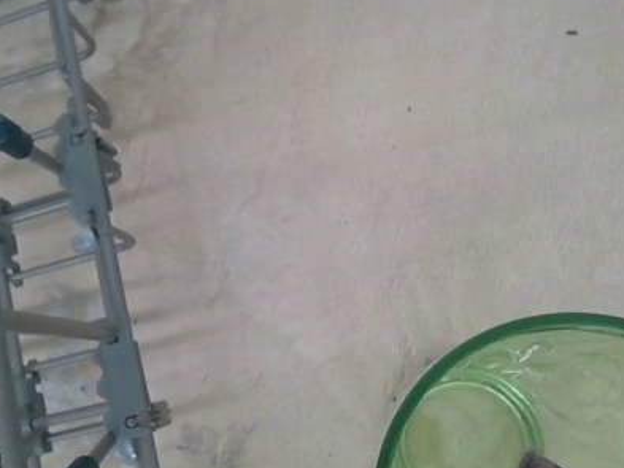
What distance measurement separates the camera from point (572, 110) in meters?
0.289

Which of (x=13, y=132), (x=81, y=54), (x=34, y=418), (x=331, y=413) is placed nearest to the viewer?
(x=13, y=132)

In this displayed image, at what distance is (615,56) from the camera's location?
294 millimetres

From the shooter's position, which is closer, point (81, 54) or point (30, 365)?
point (30, 365)

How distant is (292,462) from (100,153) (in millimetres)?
150

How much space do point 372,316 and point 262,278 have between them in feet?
0.168

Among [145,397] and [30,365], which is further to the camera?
[30,365]

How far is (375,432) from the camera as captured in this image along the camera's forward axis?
0.865ft

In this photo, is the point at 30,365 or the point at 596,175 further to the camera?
the point at 596,175

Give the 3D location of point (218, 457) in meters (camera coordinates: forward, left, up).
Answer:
(0.264, 0.041, -0.098)

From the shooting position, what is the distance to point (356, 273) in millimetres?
279

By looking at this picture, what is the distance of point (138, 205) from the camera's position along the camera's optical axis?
29.2 centimetres

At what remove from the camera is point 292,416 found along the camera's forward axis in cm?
26.7

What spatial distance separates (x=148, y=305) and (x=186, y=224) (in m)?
0.041

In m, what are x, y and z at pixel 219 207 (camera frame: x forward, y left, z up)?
(0.289, 0.043, 0.012)

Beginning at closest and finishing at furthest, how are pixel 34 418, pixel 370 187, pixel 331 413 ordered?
pixel 34 418
pixel 331 413
pixel 370 187

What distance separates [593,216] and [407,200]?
0.077 metres

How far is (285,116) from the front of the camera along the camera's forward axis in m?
0.297

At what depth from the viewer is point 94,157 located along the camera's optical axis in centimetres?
20.8

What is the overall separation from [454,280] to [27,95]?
0.225 m

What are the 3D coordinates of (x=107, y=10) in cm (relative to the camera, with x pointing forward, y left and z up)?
(31.5, 10.4, 11.4)

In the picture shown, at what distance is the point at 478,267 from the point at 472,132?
61 mm

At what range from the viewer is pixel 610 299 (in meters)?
0.271
